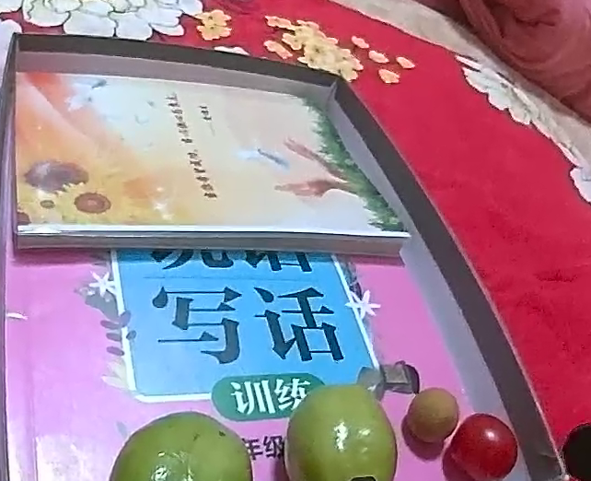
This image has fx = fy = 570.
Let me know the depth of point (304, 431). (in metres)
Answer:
0.184 meters
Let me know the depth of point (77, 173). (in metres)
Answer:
0.255 meters
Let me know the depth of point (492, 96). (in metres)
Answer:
0.531 meters
